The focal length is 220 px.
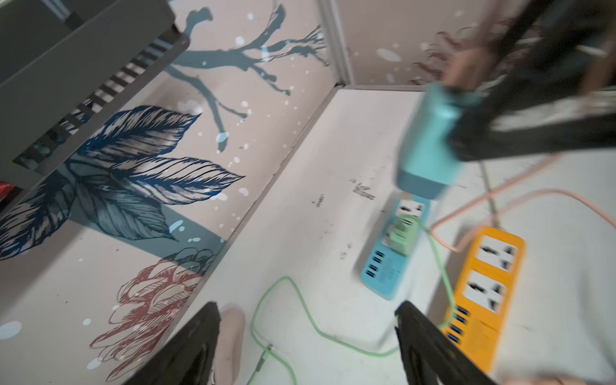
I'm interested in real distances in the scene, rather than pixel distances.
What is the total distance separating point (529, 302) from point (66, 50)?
52.0 centimetres

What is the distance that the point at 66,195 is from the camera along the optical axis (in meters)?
0.313

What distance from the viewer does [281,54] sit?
52.3cm

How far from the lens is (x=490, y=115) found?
0.081 meters

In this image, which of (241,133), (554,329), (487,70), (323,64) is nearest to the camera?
(487,70)

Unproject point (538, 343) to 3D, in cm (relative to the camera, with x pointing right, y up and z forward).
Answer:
(25.9, -16.2, 24.0)

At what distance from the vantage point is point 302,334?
1.103 ft

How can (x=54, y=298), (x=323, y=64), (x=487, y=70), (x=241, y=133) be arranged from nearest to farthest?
(x=487, y=70)
(x=54, y=298)
(x=241, y=133)
(x=323, y=64)

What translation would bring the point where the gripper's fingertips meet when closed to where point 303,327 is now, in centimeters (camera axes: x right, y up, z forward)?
(-0.6, -15.5, 24.6)

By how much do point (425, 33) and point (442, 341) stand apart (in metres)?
0.601

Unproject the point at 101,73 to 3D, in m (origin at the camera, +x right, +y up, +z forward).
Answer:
(-0.184, 0.096, 0.193)

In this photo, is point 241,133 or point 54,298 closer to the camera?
point 54,298

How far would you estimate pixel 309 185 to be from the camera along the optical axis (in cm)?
49.5

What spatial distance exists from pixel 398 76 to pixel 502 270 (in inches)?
20.31

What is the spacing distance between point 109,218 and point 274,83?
41.6 centimetres

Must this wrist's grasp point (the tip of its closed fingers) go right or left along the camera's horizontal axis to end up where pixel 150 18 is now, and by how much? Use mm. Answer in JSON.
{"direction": "left", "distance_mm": 150}

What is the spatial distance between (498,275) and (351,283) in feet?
0.617

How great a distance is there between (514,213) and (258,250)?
17.15 inches

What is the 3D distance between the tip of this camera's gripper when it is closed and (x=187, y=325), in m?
0.046

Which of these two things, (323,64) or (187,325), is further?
(323,64)

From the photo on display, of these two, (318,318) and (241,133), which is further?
(241,133)

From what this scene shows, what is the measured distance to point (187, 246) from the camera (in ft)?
1.521

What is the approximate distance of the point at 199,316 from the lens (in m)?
0.082

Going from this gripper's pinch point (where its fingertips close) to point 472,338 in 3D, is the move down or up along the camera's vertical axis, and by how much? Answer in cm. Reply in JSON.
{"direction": "down", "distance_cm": 10.6}

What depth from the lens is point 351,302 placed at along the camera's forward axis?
1.096 feet

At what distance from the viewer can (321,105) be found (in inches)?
26.10

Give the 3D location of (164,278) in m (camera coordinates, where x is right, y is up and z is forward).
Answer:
(-0.291, -0.173, 0.443)
